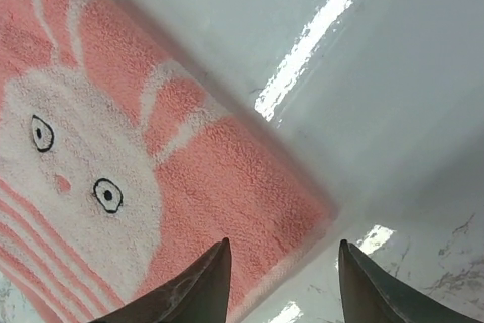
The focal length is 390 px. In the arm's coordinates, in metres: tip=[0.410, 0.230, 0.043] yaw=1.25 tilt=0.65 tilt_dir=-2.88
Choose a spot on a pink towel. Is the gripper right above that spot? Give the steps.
Pink towel: at (110, 168)
Spot straight below the gripper: (309, 226)
Error right in the picture: about -0.112 m
Error up in the picture: about 0.016 m
Picture right, in the arm's axes = (cos(yaw), sin(yaw)) = (cos(1.25), sin(1.25)) = (0.315, 0.949)
Picture up, in the arm's axes = (-sin(yaw), cos(yaw)) = (-0.949, 0.315)
Move = error right * picture right + error up * picture up = -0.112 * (0.315, 0.949) + 0.016 * (-0.949, 0.315) = (-0.050, -0.101) m
New position = tip + move = (0.410, 0.230) + (-0.050, -0.101) = (0.360, 0.129) m
Distance to move = sqrt((-0.050)^2 + (-0.101)^2) = 0.113 m
Lined up (within 0.02 m)? 0.113 >= 0.02, so no
